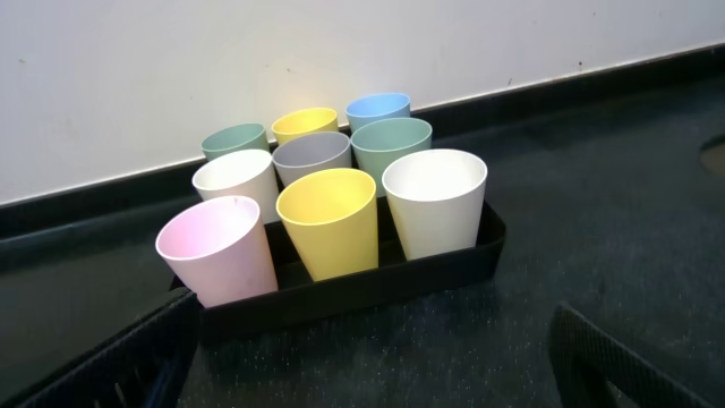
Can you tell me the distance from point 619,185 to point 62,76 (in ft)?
2.03

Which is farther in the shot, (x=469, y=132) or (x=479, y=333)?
(x=469, y=132)

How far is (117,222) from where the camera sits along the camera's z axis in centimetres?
48.4

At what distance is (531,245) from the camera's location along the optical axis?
314 millimetres

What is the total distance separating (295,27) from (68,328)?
15.14 inches

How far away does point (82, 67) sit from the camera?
0.42m

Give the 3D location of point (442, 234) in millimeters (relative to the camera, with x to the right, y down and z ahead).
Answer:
(62, 20, 259)

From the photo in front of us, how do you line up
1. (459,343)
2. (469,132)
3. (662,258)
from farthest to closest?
(469,132) → (662,258) → (459,343)

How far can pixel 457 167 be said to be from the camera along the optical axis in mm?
279

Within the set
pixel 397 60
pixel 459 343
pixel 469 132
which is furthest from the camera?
pixel 469 132

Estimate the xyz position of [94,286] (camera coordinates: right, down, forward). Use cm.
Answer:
(-27.1, 8.5, 38.0)

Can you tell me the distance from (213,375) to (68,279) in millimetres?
253

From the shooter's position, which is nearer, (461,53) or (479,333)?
(479,333)

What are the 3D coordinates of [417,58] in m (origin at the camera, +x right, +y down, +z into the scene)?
(0.078, -0.183, 0.456)

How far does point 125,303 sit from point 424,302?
0.28 m

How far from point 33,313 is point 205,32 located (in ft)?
1.13

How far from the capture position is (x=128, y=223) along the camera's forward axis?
18.74 inches

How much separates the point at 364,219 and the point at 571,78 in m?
0.41

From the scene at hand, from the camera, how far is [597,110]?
50.2cm

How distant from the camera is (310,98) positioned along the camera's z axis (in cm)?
46.7

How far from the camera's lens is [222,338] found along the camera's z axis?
283 mm

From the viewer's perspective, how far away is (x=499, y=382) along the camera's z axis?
0.729 feet

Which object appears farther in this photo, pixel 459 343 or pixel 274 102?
pixel 274 102
